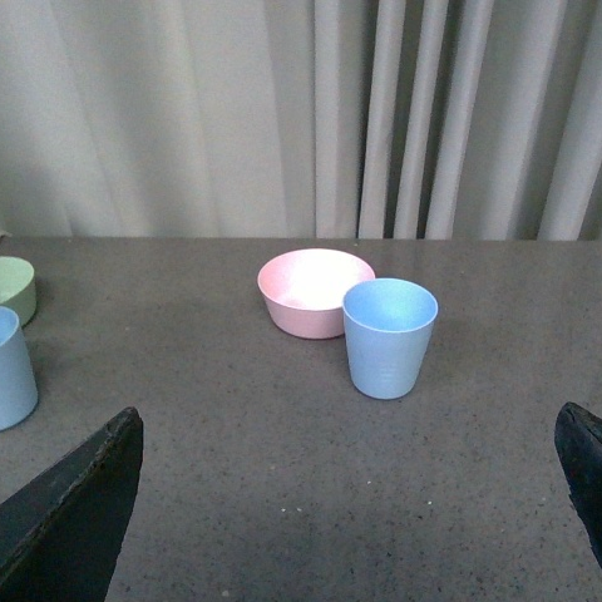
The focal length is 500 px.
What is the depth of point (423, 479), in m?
0.358
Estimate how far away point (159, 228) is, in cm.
71.3
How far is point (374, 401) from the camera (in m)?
0.422
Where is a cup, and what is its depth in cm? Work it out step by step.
Location: (390, 312)
Endpoints: (391, 279), (391, 398)
Apparent size = 398 - 279 = 119 px
Physical size ~ 10.2 cm
Distance from the camera = focal length * physical size / apparent size = 500 * 10.2 / 119 = 42.9 cm
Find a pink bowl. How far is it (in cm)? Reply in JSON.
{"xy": [304, 282], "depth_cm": 56.1}
